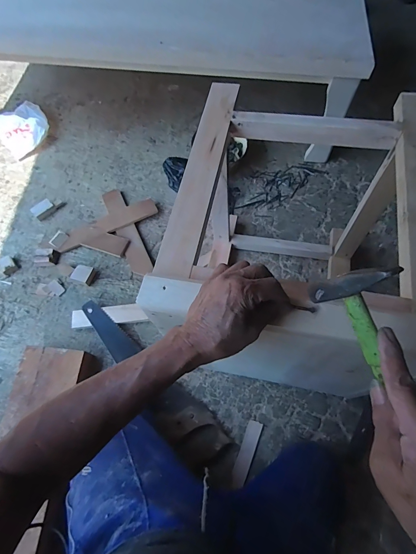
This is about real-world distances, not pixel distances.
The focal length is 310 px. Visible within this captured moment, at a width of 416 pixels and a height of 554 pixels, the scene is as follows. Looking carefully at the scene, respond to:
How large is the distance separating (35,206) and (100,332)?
0.511 metres

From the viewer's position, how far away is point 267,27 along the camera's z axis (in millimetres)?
908

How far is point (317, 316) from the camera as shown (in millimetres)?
372

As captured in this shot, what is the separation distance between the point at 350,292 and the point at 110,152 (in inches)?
43.89

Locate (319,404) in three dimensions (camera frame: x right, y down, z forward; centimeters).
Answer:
(28.0, 32.2, 76.9)

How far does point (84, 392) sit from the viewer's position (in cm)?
31.7

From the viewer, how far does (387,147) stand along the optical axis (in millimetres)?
544

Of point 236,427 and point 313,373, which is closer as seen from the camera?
point 313,373

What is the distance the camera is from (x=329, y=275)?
88.8 cm

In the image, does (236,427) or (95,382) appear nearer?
(95,382)

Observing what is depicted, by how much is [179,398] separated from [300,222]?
0.652 m

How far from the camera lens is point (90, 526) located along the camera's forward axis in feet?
1.538

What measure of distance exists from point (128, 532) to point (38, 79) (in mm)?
1629

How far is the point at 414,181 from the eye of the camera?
470 millimetres

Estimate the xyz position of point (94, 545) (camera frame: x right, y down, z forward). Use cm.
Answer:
(-16.5, 39.4, 44.5)

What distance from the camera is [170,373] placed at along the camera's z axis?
0.320 metres

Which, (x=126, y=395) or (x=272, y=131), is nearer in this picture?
(x=126, y=395)

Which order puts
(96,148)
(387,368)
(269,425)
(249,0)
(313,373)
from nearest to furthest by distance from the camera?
(387,368) → (313,373) → (269,425) → (249,0) → (96,148)

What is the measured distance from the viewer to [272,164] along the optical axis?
1110 millimetres

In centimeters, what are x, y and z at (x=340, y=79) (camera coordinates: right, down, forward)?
(35.7, -53.1, 84.7)

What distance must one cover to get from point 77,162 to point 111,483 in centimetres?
102.6

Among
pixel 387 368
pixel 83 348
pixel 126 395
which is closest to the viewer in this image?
pixel 387 368

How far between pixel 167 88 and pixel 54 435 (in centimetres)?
137.0
